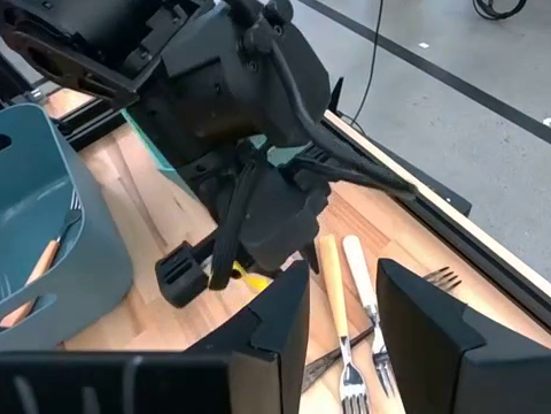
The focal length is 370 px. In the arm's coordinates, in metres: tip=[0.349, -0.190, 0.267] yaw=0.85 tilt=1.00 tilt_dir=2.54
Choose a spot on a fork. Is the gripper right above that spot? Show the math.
Fork: pixel (354, 396)
Spot straight below the gripper: (377, 407)
Error right in the image ≈ -0.019 m
Error up in the image ≈ 0.010 m
Image right, in the arm's axes = (cos(yaw), sin(yaw)) = (cos(0.85), sin(0.85)) = (0.660, 0.751)
Image up, in the arm's axes = (-sin(yaw), cos(yaw)) = (-0.751, 0.660)
Move = error right × image right + error up × image up = -0.019 × (0.660, 0.751) + 0.010 × (-0.751, 0.660) = (-0.020, -0.008) m
Goal = tip + move = (0.349, -0.190) + (-0.020, -0.008) = (0.329, -0.198) m
Distance to move = √((-0.020)² + (-0.008)²) = 0.022 m
Lined up (within 0.02 m)? 0.022 ≥ 0.02, so no
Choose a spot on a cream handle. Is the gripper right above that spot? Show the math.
Cream handle: pixel (328, 245)
Spot straight below the gripper: (377, 407)
Error right in the image ≈ -0.037 m
Error up in the image ≈ 0.158 m
Image right, in the arm's axes = (cos(yaw), sin(yaw)) = (cos(0.85), sin(0.85)) = (0.660, 0.751)
Image up, in the arm's axes = (-sin(yaw), cos(yaw)) = (-0.751, 0.660)
Move = error right × image right + error up × image up = -0.037 × (0.660, 0.751) + 0.158 × (-0.751, 0.660) = (-0.143, 0.076) m
Goal = tip + move = (0.349, -0.190) + (-0.143, 0.076) = (0.206, -0.114) m
Distance to move = √((-0.143)² + 0.076²) = 0.162 m
Lined up (within 0.02 m)? 0.162 ≥ 0.02, so no
